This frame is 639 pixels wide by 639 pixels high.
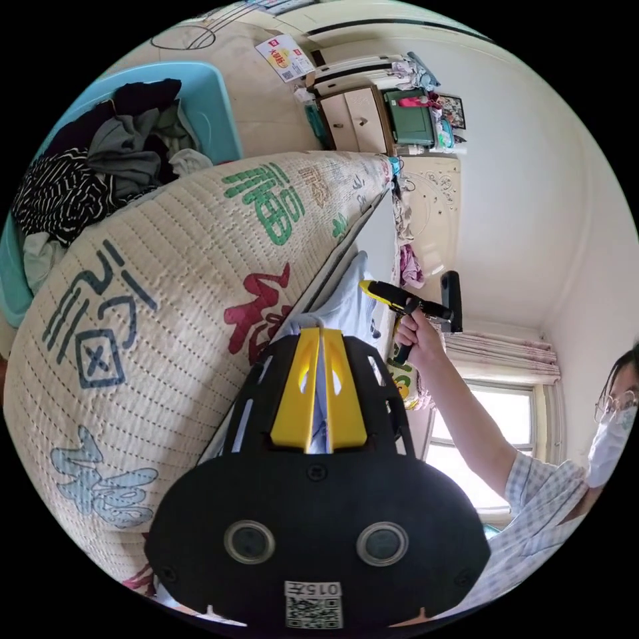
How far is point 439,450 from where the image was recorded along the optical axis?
166.4 centimetres

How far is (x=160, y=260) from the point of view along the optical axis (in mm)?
97

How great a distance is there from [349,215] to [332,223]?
12.6 centimetres

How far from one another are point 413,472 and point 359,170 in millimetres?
721

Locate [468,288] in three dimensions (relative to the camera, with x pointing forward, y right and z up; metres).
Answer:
(2.098, 2.017, 0.513)

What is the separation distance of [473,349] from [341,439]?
2807mm

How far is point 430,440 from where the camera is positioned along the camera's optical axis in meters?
1.70

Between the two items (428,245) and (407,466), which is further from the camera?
(428,245)

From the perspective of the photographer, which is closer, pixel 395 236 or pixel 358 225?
pixel 358 225

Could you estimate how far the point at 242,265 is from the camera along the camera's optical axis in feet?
0.53

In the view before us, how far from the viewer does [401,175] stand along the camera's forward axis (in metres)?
1.15

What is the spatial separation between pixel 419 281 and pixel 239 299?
2242mm

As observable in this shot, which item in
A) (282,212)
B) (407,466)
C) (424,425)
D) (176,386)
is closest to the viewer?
(407,466)

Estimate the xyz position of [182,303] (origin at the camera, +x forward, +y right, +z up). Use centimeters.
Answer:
(11.2, -10.3, 1.6)

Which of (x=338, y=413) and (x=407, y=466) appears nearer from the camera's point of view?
(x=407, y=466)

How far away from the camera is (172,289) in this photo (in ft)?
0.35

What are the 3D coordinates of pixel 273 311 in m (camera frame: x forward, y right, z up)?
(0.216, -0.059, 0.017)

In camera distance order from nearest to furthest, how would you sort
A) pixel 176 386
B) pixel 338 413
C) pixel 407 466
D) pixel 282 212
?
1. pixel 407 466
2. pixel 338 413
3. pixel 176 386
4. pixel 282 212

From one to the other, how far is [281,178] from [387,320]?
1.21m

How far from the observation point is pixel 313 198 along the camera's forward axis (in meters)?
0.27

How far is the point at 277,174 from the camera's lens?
19.9cm

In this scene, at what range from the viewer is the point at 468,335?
215.3 centimetres

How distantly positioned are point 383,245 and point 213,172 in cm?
79.3
